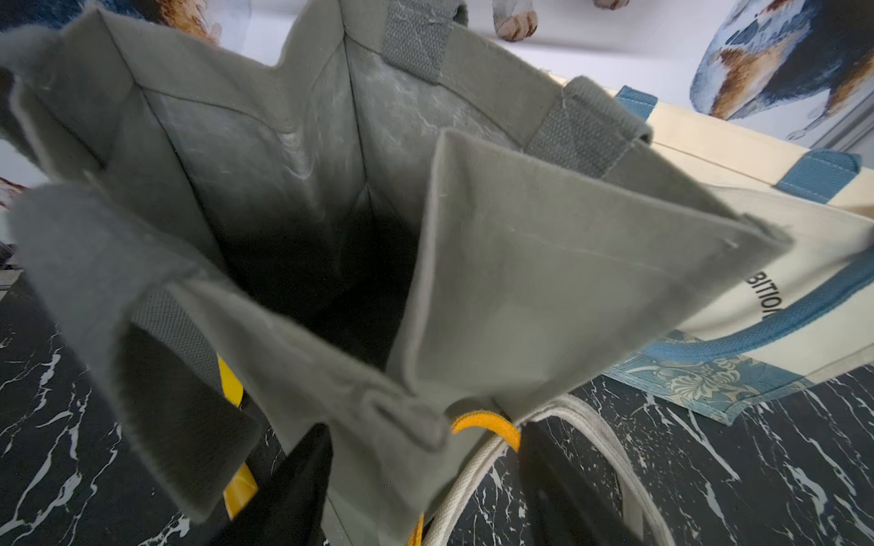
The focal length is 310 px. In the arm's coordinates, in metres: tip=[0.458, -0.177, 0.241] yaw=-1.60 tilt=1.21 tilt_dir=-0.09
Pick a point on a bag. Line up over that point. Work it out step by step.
Bag: pixel (787, 331)
Spot straight below the gripper: (385, 518)
Offset right in the image ≈ 0.293 m
Offset up in the image ≈ 0.099 m
Image right, in the arm's axes = (cos(yaw), sin(yaw)) = (cos(-1.60), sin(-1.60)) = (-0.029, -1.000)
Image up, in the arm's axes = (-sin(yaw), cos(yaw)) = (1.000, -0.029)
Move = offset right · image right + offset up · image up = 0.293 · (-0.029, -1.000) + 0.099 · (1.000, -0.029) = (0.091, -0.296) m
Goal = tip + move = (0.458, -0.177) + (0.091, -0.296) = (0.549, -0.473) m
Length of the move = √(0.091² + (-0.296)²) = 0.310 m
Lined up before the move (within 0.02 m)? 0.310 ≥ 0.02, so no
